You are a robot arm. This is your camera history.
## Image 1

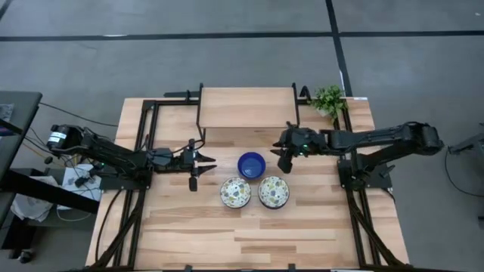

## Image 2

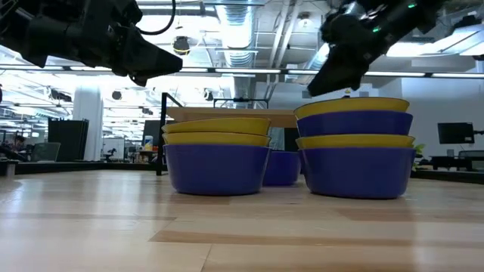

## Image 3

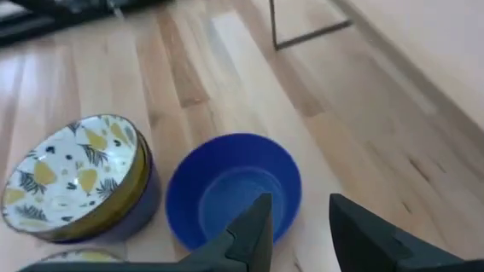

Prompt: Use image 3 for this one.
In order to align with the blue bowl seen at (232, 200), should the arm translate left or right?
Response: left

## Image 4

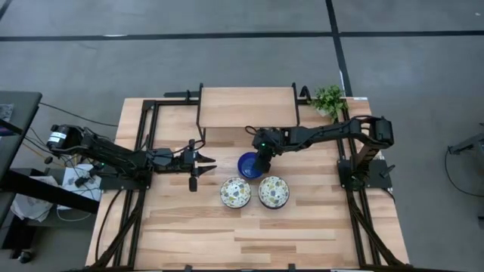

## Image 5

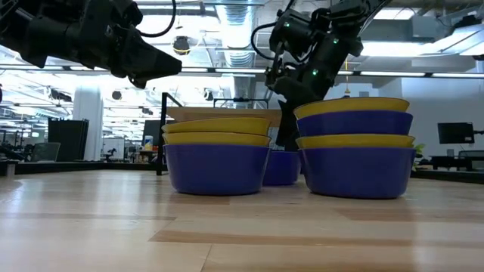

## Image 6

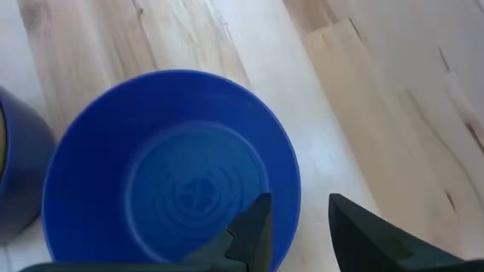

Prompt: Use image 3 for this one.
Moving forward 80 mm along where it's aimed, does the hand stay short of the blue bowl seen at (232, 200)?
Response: yes

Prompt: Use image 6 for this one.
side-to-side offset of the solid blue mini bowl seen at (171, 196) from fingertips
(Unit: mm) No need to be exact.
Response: 74 mm left

